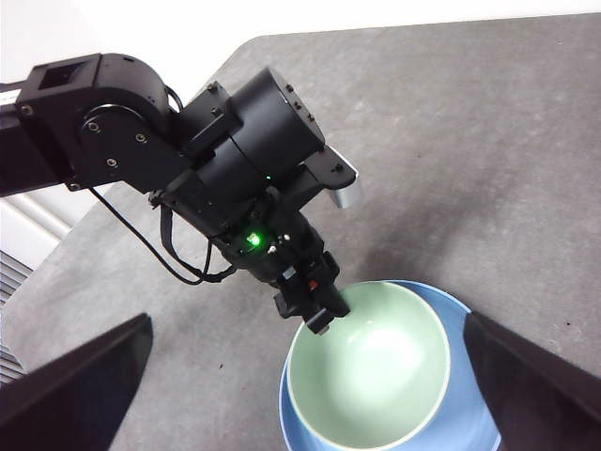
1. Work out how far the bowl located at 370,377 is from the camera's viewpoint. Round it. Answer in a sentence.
The camera is separated from the bowl located at 370,377 by 39 centimetres.
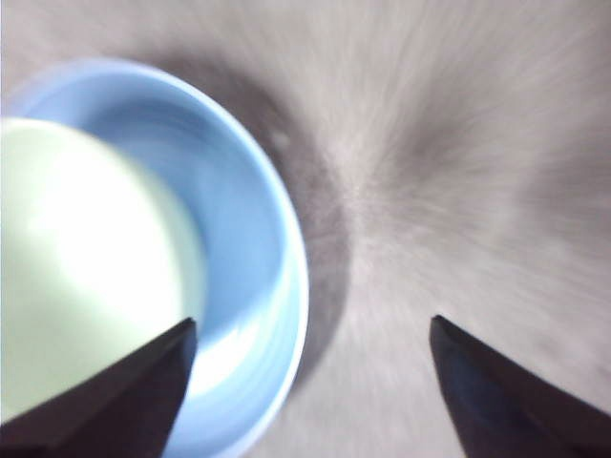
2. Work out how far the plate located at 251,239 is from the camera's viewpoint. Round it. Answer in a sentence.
The camera is separated from the plate located at 251,239 by 19 centimetres.
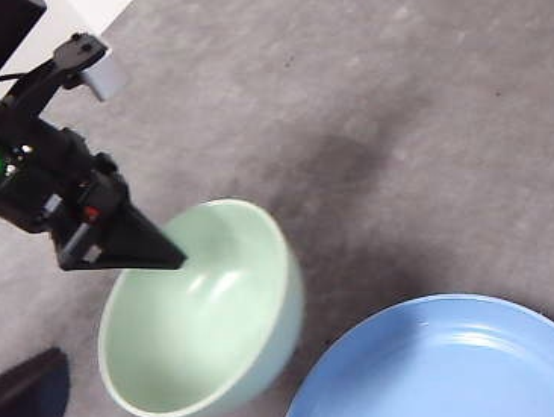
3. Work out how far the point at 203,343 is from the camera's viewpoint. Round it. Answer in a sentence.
The camera is separated from the point at 203,343 by 44 centimetres.
